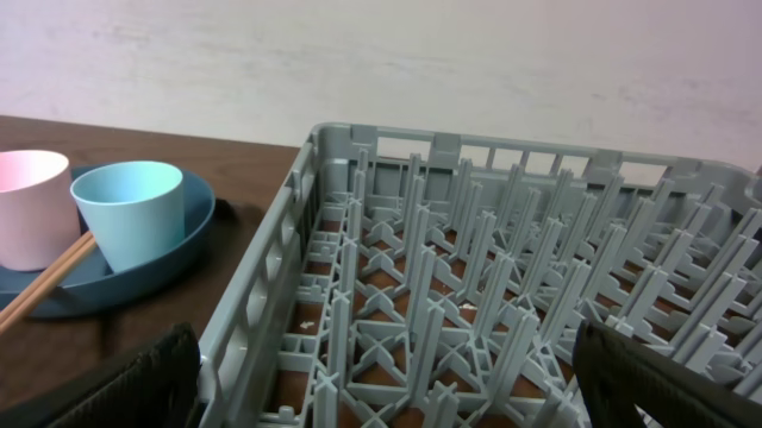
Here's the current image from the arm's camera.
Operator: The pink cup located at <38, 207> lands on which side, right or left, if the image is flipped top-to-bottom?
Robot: Left.
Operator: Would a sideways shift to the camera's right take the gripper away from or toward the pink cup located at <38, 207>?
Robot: Away from.
